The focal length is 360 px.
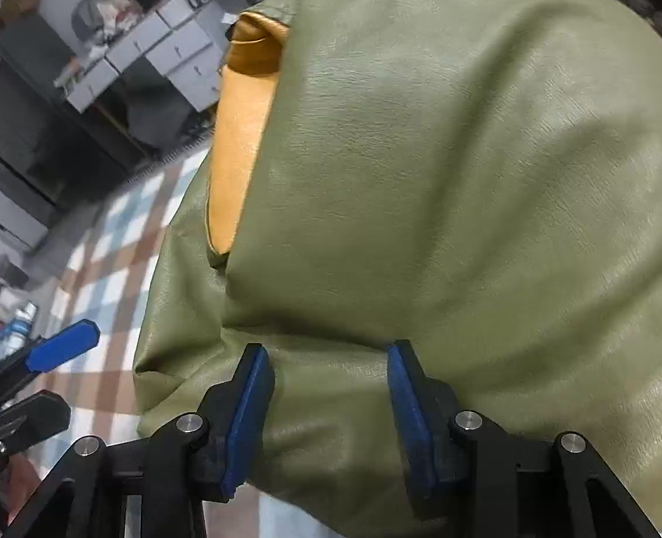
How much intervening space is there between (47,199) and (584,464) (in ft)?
8.789

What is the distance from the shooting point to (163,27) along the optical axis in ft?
3.805

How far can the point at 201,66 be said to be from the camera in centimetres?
134.1

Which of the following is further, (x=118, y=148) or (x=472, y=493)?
(x=118, y=148)

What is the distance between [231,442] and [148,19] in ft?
5.534

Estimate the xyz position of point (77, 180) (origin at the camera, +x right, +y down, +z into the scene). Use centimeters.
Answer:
(-152.7, -50.6, 173.3)

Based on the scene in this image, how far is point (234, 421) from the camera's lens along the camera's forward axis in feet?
0.302

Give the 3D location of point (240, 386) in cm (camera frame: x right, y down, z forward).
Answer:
(-2.8, 3.7, 10.6)

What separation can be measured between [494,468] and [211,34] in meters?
1.669

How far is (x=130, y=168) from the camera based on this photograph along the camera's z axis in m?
1.782

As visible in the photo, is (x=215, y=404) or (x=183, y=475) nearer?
(x=183, y=475)

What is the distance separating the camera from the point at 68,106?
1403mm

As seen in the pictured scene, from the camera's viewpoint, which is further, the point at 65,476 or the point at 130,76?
the point at 130,76

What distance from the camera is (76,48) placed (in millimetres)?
1376

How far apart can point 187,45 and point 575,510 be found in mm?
1698

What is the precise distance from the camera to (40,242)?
2184 millimetres

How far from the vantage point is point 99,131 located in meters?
1.570
